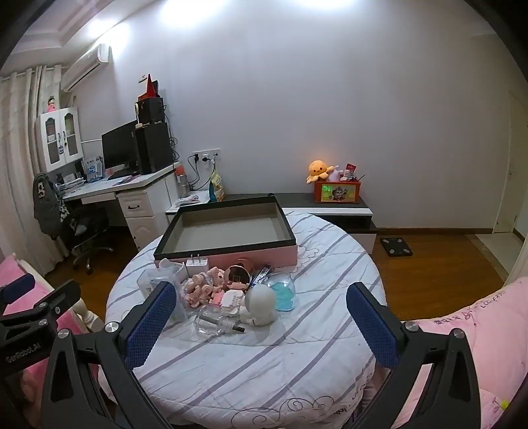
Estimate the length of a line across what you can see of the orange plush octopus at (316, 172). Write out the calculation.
True size ≈ 14.1 cm
Opposite edges: (308, 169), (327, 178)
Apparent size = √((327 - 308)² + (178 - 169)²) = 21 px
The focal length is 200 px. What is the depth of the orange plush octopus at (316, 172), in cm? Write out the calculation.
Depth = focal length × true size / apparent size = 200 × 14.1 / 21 = 134.3 cm
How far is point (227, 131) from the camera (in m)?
1.43
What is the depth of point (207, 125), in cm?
142.0
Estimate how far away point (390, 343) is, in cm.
5.7
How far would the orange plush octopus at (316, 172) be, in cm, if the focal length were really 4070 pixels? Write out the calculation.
Depth = focal length × true size / apparent size = 4070 × 14.1 / 21 = 2732.7 cm
